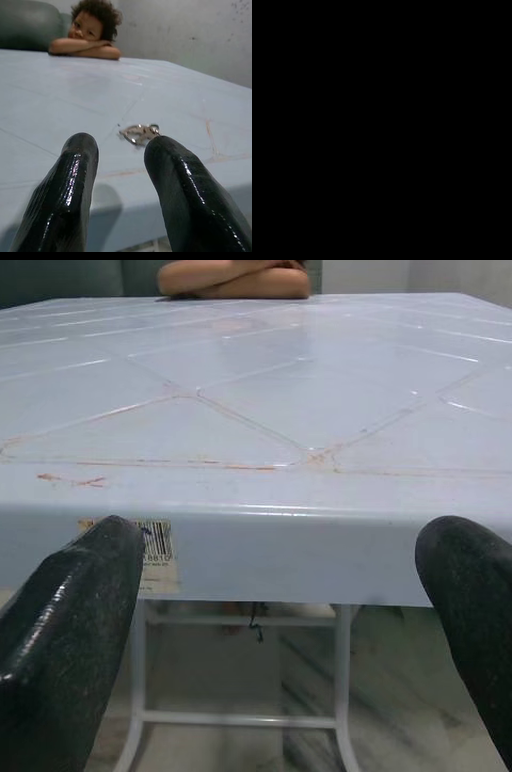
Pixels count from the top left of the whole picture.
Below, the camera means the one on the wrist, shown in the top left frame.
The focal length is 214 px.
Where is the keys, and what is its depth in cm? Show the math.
Location: (140, 132)
Endpoints: (121, 135), (159, 135)
Span in pixels = 159 − 121 = 38 px
True span ≈ 4.3 cm
Depth = focal length × true span ÷ span in pixels = 214 × 4.3 ÷ 38 = 24.2 cm
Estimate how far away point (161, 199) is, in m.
0.085
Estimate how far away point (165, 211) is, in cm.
8.0
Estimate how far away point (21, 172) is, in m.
0.151
